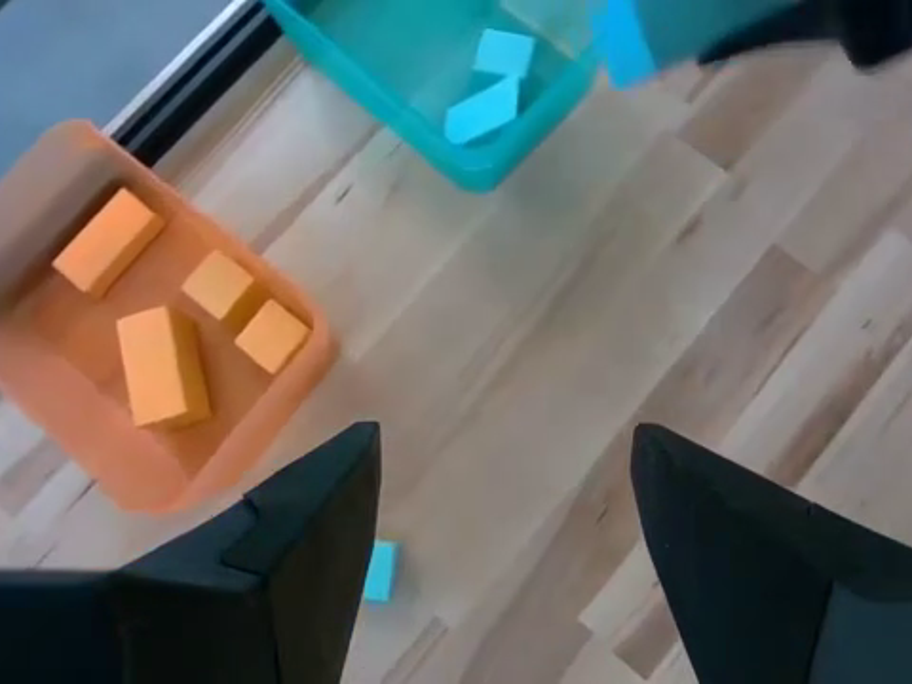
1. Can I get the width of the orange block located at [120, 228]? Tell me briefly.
About 3cm, judging by the image.
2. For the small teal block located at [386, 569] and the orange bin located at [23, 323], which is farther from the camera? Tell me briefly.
Probably the orange bin.
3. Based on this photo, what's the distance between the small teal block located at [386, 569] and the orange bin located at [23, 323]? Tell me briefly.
They're about 26cm apart.
